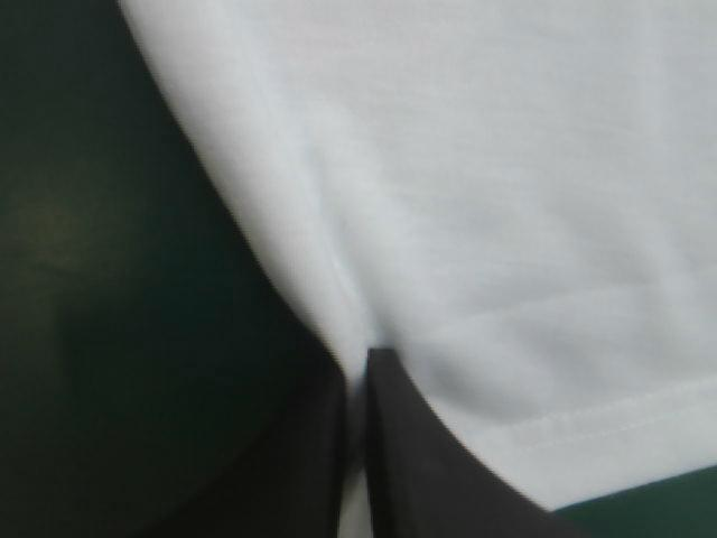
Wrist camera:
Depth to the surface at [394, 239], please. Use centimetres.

10.8 centimetres

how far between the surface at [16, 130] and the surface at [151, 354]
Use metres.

0.047 metres

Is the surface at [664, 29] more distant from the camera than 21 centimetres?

no

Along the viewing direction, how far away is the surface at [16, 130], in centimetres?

9.7 centimetres

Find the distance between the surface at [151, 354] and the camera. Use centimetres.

10.9 centimetres

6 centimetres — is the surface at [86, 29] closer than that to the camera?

no

